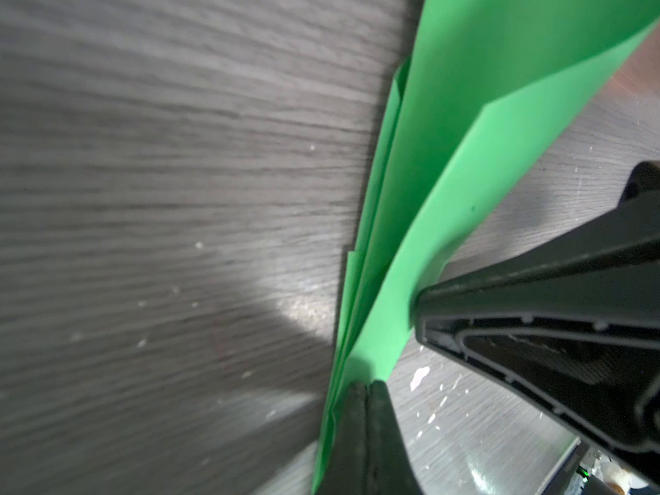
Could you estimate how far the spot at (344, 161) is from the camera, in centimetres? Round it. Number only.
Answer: 7
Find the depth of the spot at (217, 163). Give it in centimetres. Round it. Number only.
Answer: 6
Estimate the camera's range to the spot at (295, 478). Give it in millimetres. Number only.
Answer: 94
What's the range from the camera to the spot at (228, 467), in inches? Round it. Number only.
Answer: 3
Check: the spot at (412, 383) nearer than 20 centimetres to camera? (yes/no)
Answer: yes
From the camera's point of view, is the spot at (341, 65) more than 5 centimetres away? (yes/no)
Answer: yes
